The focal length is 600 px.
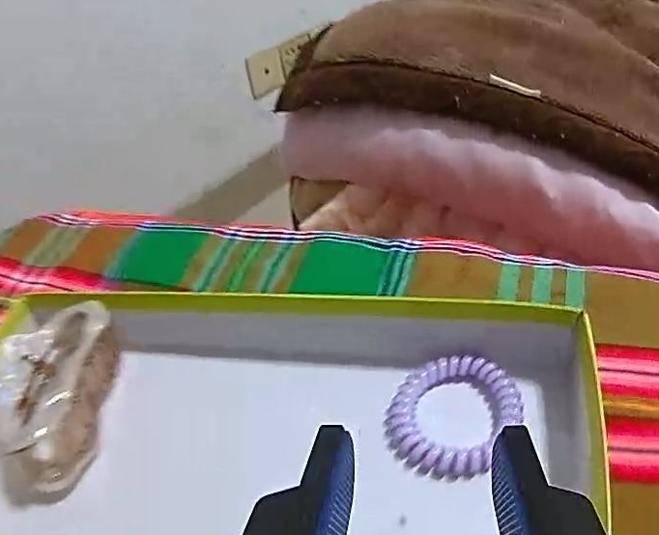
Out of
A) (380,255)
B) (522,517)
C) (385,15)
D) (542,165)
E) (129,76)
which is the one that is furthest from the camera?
(129,76)

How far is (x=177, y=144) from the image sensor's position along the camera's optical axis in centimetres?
111.3

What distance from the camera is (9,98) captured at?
0.829 metres

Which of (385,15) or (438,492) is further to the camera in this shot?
(385,15)

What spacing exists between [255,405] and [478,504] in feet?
0.339

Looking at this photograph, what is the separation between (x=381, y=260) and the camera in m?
0.300

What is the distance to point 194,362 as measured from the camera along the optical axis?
27.4 cm

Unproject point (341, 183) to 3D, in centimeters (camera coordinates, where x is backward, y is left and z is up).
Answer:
(-50.6, -1.0, 7.1)

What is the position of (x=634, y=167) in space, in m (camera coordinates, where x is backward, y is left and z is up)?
(-0.357, -0.201, 0.070)

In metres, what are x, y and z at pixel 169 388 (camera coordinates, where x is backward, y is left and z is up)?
(-0.266, 0.075, -0.055)

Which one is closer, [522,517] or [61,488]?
[522,517]

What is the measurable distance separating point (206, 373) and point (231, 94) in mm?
990

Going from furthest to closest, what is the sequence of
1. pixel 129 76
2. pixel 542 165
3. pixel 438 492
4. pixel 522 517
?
1. pixel 129 76
2. pixel 542 165
3. pixel 438 492
4. pixel 522 517

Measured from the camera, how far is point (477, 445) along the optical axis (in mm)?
209

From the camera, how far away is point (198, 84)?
1097 millimetres

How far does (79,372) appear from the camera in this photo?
0.237 meters

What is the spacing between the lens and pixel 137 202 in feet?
3.585

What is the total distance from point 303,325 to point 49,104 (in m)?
0.838

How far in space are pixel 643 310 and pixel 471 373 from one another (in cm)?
8.9

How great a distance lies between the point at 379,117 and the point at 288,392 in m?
0.266

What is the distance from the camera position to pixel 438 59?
438 millimetres

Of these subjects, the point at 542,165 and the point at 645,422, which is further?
the point at 542,165

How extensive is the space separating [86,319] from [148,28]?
859 mm
